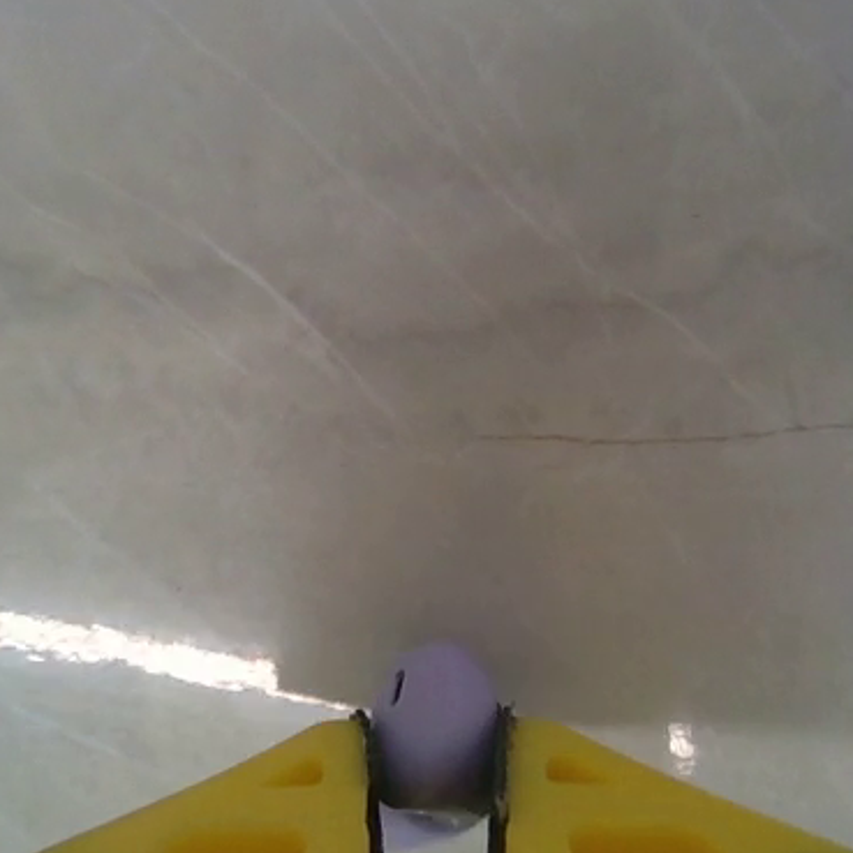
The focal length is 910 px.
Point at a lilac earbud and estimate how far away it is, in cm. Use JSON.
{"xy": [435, 713], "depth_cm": 9.1}
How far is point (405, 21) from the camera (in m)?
0.082
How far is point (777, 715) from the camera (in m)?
0.100
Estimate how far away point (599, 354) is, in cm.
9.0
